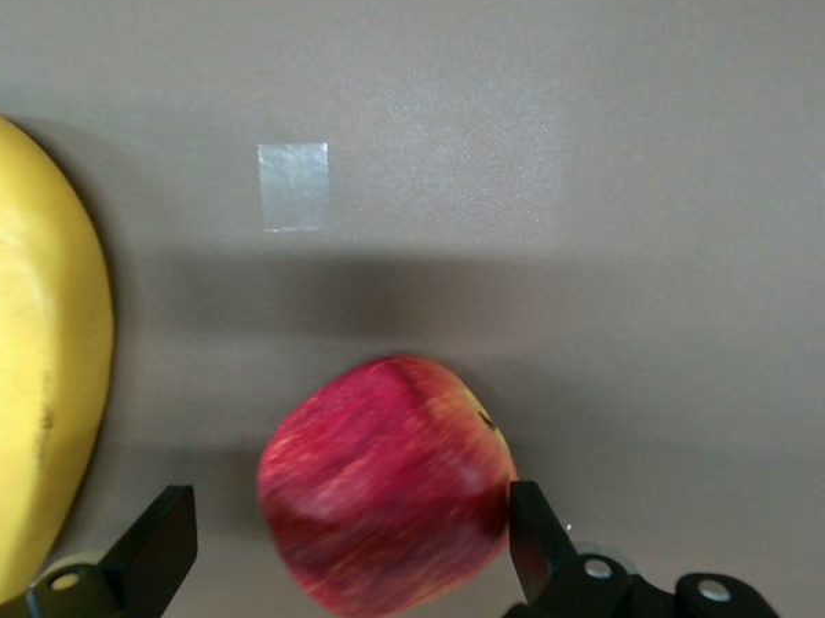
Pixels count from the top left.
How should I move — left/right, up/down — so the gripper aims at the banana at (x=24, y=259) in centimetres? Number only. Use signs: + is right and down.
[-9.9, -7.3]
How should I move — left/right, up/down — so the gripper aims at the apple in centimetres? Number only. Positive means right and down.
[+1.0, -1.8]
